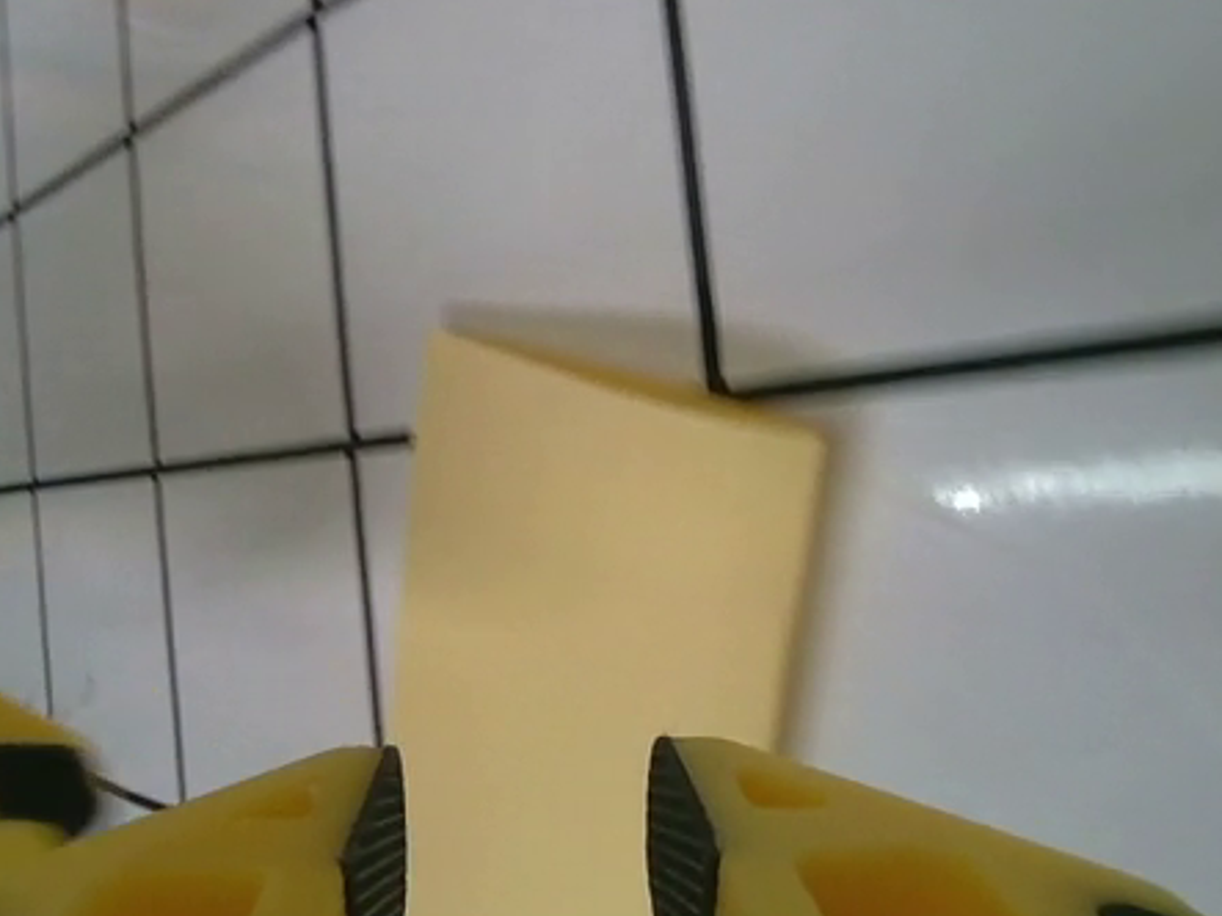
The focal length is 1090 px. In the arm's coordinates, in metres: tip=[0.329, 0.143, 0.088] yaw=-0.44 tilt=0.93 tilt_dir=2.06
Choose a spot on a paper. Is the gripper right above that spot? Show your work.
Paper: pixel (611, 522)
Spot straight below the gripper: (953, 655)
Gap right in the image ≈ -0.060 m
Gap up in the image ≈ 0.016 m
Image right, in the arm's axes = (cos(yaw), sin(yaw)) = (cos(-0.44), sin(-0.44)) = (0.905, -0.426)
Image up, in the arm's axes = (-sin(yaw), cos(yaw)) = (0.426, 0.905)
Move = gap right × image right + gap up × image up = -0.060 × (0.905, -0.426) + 0.016 × (0.426, 0.905) = (-0.047, 0.040) m
Target = tip + move = (0.329, 0.143) + (-0.047, 0.040) = (0.282, 0.183) m
Length of the move = √((-0.047)² + 0.040²) = 0.062 m
Lined up (within 0.02 m)? 0.062 ≥ 0.02, so no
